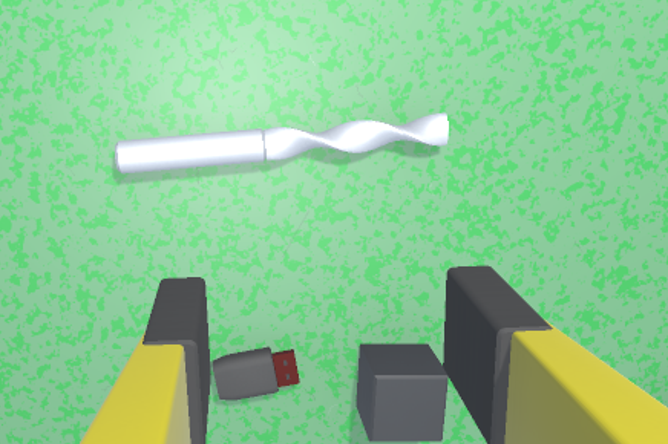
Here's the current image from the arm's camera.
What is the block at [400, 392]'s position relative to the fingertips, in the tool frame in mm? Tell me briefly.
Shift 44 millimetres right, 80 millimetres down and 111 millimetres forward.
what correction lines the end effector up with the drill bit at [270, 144]? horizontal and vertical
(in mm) Tell me briefly.
About 4 millimetres left and 9 millimetres up.
What depth does the camera see the plug at [255, 372] at in mm? Tell me briefly.
About 269 millimetres from the camera.
Please find the distance between pixel [20, 323] and the gripper's fingertips. (in mm) Tell me briefly.
Distance is 182 millimetres.
Test item: indicate whether pixel [399, 354] is located left or right of the gripper. Tell me briefly.
Right, as far as I can tell.
What is the forward (approach-axis) distance from the jaw tips to the drill bit at [270, 144] in mm? Tell me briefly.
131 millimetres from the fingertips.
